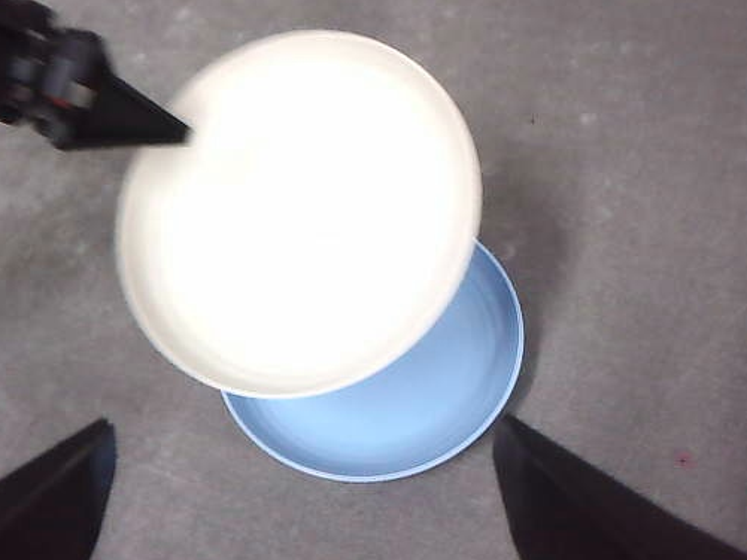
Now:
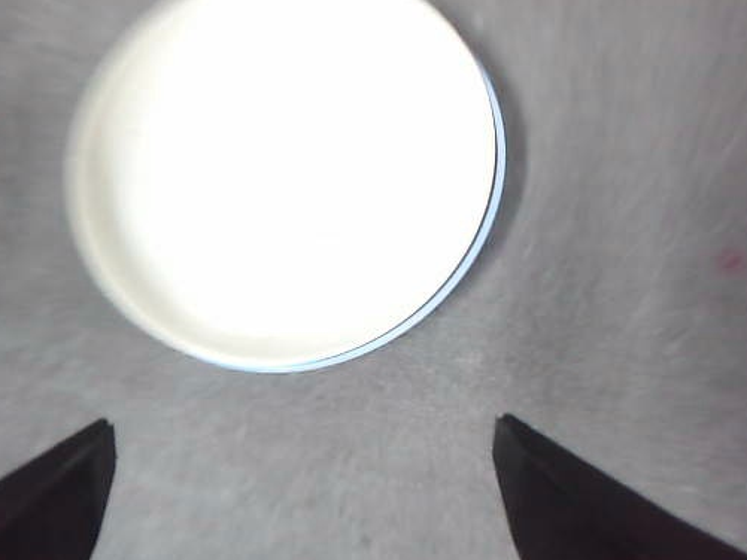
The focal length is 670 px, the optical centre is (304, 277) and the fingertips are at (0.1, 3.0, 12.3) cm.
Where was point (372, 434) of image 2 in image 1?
[398, 549]
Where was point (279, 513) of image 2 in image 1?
out of view
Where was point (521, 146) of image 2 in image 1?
[535, 344]
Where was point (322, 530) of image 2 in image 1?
out of view
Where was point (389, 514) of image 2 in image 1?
out of view
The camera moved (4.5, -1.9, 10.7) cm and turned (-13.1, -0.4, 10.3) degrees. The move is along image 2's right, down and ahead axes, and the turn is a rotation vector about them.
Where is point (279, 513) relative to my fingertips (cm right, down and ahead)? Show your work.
Same point in image 1: out of view, so can't triangulate
Estimated depth ~ 30.1 cm
Right of the camera = (x - centre x) * depth / focal length = (279 - 304) * 30.1 / 670 = -1.1 cm
Down from the camera = (y - centre y) * depth / focal length = (513 - 277) * 30.1 / 670 = 10.6 cm
Offset = (right, down, depth) - fingertips = (-1.1, 10.6, 30.1) - (0.1, 3.0, 12.3) = (-1.2, 7.6, 17.8) cm
Is that point where the fingertips would close? no
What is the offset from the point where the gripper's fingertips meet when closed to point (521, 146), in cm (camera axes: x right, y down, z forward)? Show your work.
Same point in image 1: (535, 344)
Lens distortion: small, but the point shifts too little to triangulate reliably
Estimated depth ~ 32.4 cm
Right of the camera = (x - centre x) * depth / focal length = (521 - 304) * 32.4 / 670 = 10.5 cm
Down from the camera = (y - centre y) * depth / focal length = (146 - 277) * 32.4 / 670 = -6.3 cm
Offset = (right, down, depth) - fingertips = (10.5, -6.3, 32.4) - (0.1, 3.0, 12.3) = (10.4, -9.3, 20.1) cm
Is that point where the fingertips would close? no
